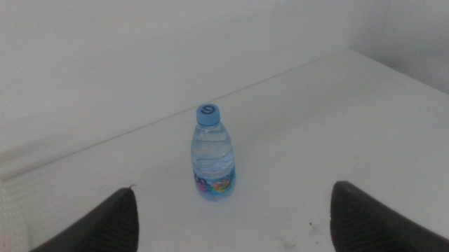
**is the bottle at <212, 152> over 10 cm wide**
no

